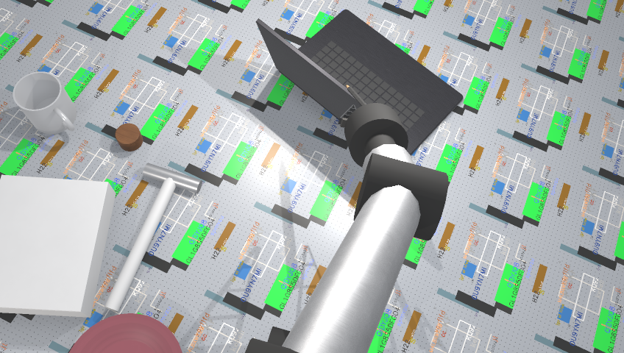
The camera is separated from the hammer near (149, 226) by one hundred centimetres.
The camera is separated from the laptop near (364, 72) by one hundred eighteen centimetres.
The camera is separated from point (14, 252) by ninety-three centimetres.
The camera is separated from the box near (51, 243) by ninety-four centimetres.
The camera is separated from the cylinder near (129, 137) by one hundred six centimetres.
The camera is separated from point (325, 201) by one hundred seven centimetres.
